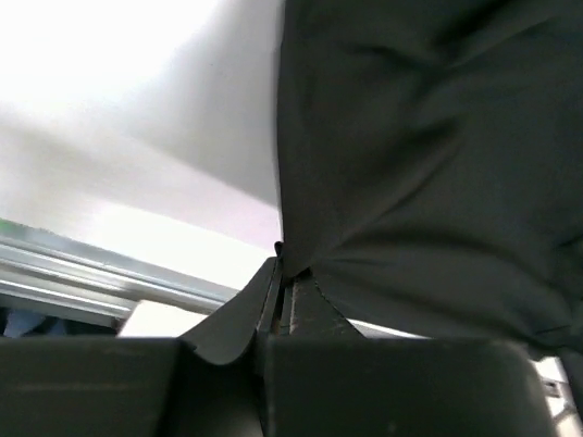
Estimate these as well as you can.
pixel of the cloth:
(451, 150)
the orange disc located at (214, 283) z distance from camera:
No orange disc in this image
